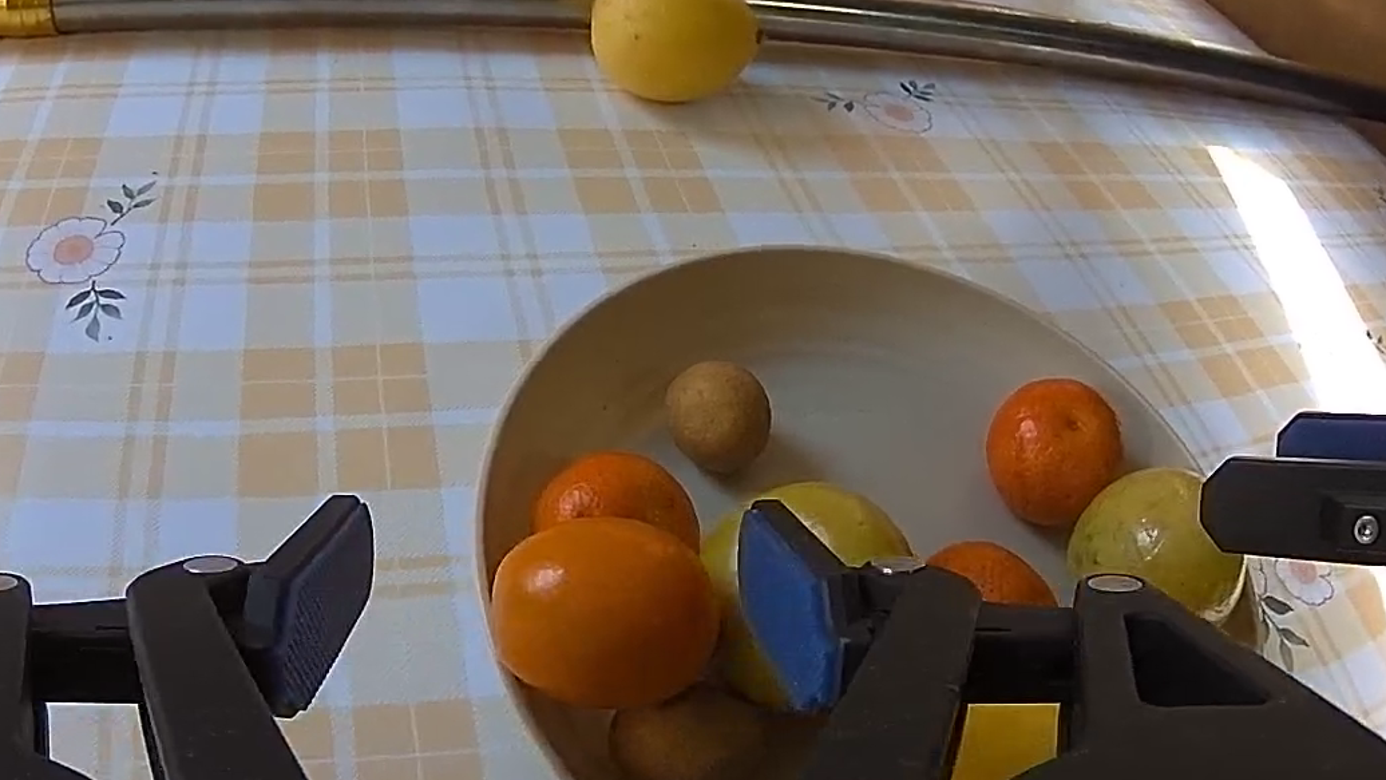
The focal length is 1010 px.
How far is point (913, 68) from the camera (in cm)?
43.5
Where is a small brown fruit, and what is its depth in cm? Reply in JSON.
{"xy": [719, 415], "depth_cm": 22.9}
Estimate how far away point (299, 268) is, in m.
0.286
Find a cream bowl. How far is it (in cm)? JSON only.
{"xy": [850, 301], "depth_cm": 27.5}
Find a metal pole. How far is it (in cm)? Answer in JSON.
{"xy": [327, 10], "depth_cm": 38.3}
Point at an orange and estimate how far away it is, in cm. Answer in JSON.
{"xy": [605, 609], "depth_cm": 15.7}
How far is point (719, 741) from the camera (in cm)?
16.7
